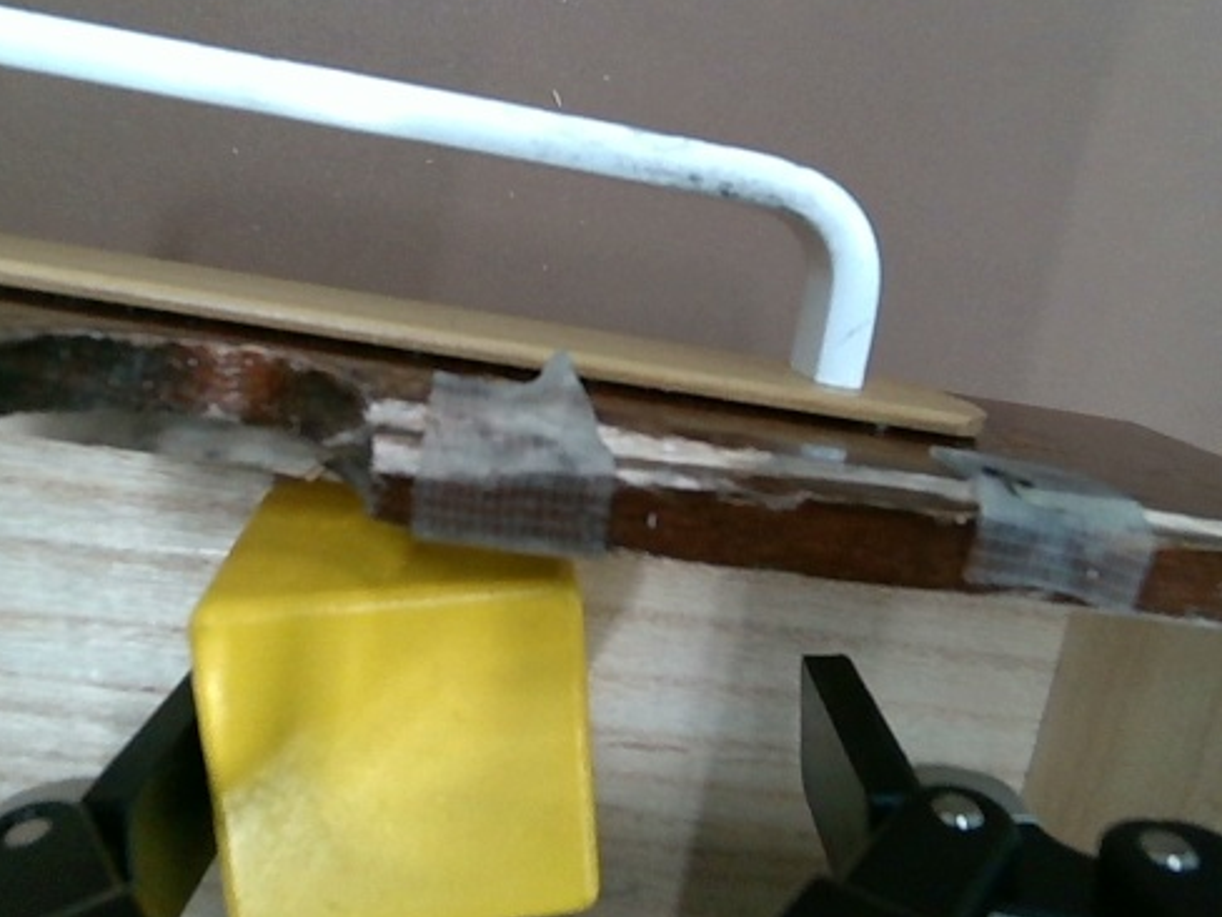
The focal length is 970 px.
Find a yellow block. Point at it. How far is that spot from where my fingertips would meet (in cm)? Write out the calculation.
Where the fingertips would meet: pixel (525, 677), depth ≈ 16.4 cm
Yellow block: pixel (391, 685), depth ≈ 11.4 cm
Forward = object depth − fingertip depth = 11.4 − 16.4 = -5.0 cm
Right of the fingertips ≈ -1.3 cm
Down from the fingertips ≈ -1.7 cm
Straight-line distance = √(forward² + right² + down²) = √((-5.0)² + (-1.3)² + (-1.7)²) = 5.4 cm
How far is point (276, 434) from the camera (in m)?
0.10
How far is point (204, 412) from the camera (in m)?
0.10
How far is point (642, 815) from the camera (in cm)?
16.9
